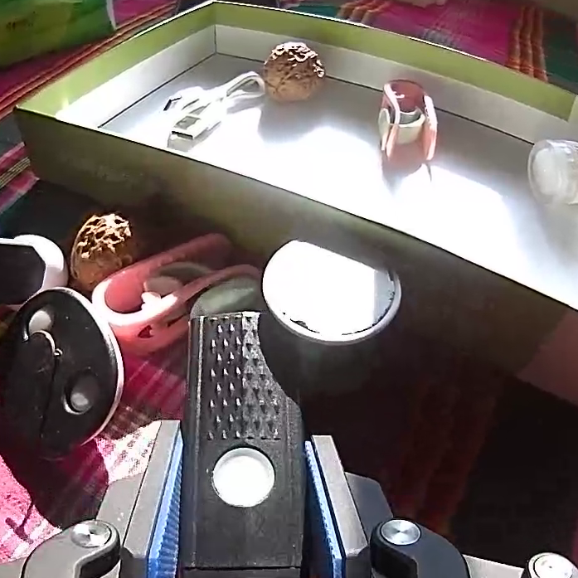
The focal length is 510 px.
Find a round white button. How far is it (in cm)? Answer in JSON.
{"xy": [243, 472], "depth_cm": 10.2}
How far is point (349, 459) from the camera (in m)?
0.127
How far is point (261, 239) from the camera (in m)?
0.154
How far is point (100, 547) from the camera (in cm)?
7.5
